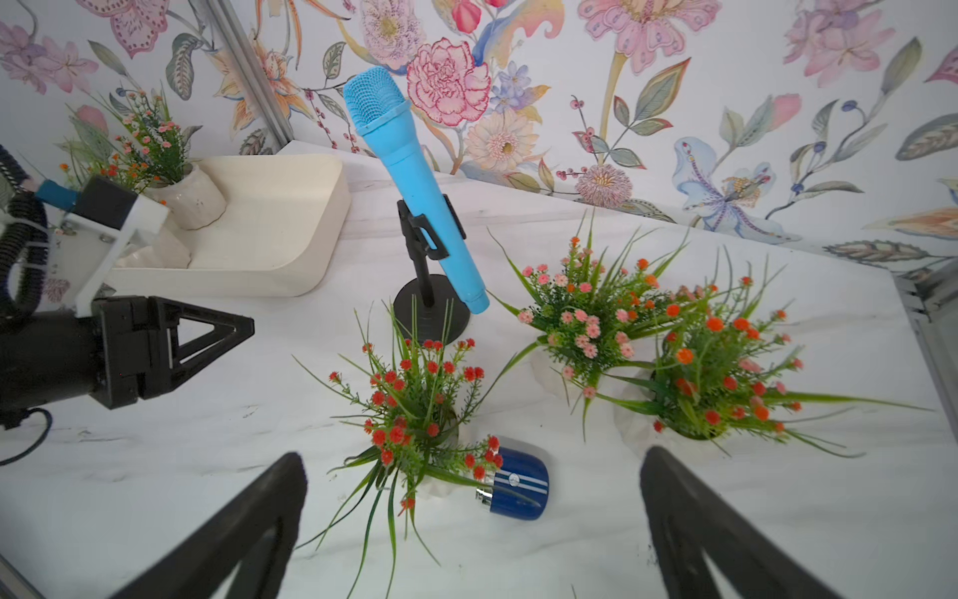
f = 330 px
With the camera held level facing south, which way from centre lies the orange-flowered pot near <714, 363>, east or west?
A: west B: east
A
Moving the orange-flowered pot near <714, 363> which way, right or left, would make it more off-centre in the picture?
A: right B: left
A
